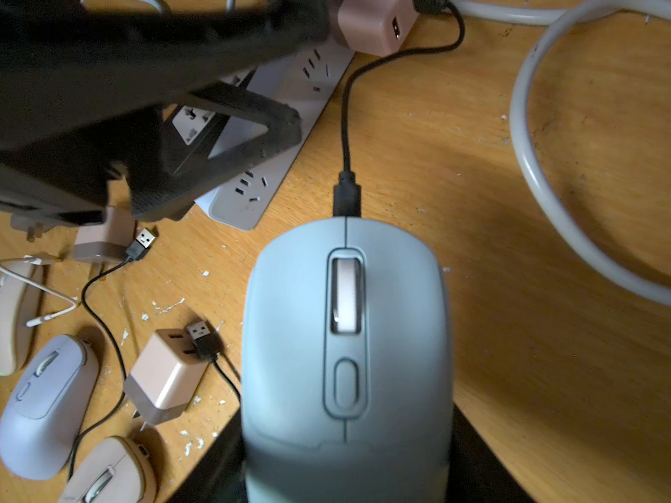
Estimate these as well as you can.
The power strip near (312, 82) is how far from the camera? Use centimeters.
About 19.1 cm
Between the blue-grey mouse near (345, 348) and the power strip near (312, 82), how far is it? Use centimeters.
About 17.8 cm
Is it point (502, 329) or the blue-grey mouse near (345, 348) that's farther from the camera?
Point (502, 329)
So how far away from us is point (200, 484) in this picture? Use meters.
About 0.066 m
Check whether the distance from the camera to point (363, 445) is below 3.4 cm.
No
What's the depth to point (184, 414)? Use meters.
About 0.205 m
